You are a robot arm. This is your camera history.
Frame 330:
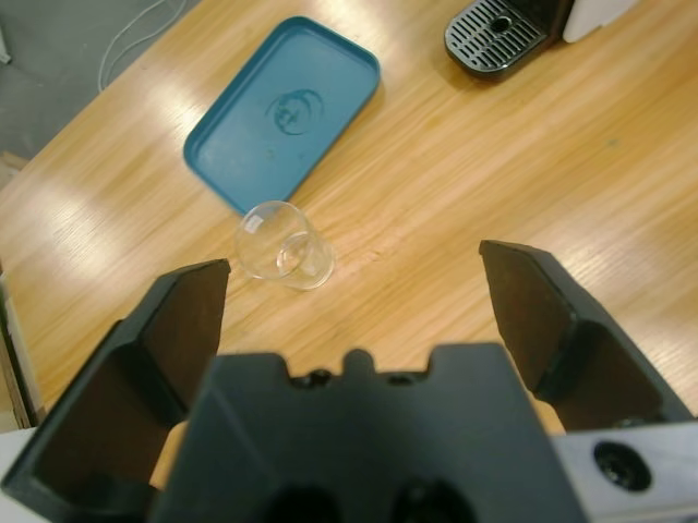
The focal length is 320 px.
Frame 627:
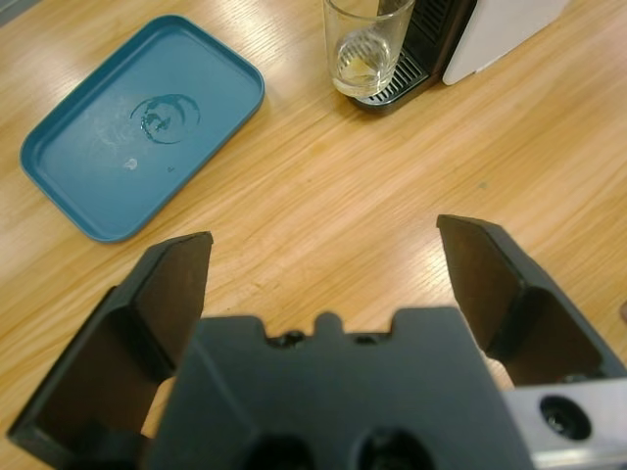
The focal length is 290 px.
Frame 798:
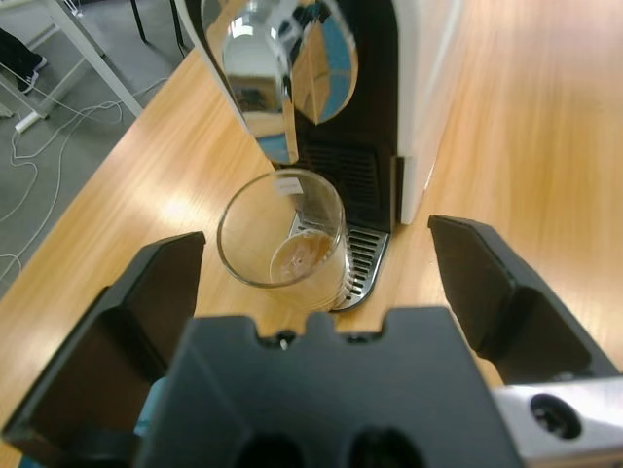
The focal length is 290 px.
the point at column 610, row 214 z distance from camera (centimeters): 22
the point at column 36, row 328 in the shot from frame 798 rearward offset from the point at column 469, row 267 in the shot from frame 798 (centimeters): 21
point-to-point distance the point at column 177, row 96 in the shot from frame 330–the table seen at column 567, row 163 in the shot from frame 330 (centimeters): 49
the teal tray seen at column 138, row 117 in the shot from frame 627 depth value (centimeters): 31
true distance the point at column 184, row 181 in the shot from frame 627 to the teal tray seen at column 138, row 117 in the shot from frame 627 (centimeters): 10
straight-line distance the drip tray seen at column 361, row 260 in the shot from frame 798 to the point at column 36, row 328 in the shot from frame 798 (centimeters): 34
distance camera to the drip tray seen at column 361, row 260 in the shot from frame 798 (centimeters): 22
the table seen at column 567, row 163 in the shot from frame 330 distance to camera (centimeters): 31
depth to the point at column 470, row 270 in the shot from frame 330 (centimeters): 32
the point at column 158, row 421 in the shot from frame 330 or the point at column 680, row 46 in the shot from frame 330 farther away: point at column 680, row 46 in the shot from frame 330
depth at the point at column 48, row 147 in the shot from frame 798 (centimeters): 190
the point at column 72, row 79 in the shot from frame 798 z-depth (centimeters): 220
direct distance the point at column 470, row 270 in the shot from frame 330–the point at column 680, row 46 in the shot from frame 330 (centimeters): 30
